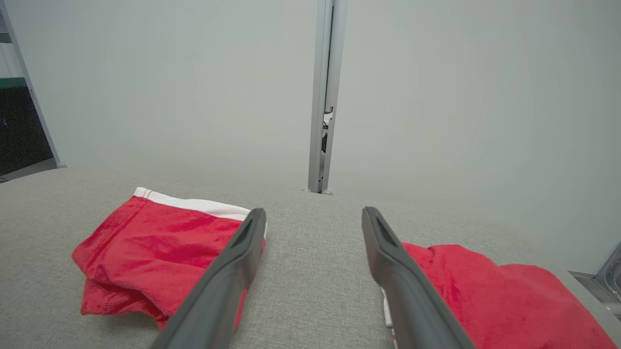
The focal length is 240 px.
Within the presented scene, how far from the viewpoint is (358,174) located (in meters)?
0.596

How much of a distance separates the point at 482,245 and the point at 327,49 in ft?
1.470

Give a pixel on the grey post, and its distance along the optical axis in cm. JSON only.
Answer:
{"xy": [320, 96], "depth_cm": 53.6}

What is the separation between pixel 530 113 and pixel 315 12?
0.500 meters

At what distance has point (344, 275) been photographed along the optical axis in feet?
0.881

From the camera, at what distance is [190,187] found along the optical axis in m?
0.418

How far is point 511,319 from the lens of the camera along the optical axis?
0.641 feet

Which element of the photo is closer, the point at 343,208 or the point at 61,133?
the point at 343,208

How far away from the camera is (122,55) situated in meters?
0.566

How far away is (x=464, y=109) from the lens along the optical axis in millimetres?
507

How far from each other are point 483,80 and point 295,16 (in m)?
0.406

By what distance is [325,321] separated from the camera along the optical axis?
218 mm

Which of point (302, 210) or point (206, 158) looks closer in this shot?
point (302, 210)

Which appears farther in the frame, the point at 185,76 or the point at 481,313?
the point at 185,76

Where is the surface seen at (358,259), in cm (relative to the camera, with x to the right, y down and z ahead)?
(6.0, 10.7, 29.3)

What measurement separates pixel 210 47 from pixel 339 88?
1.007 ft

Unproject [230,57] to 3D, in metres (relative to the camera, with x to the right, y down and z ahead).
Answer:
(-0.179, -0.263, 0.536)

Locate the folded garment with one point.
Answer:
(160, 247)

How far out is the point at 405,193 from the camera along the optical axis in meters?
0.599
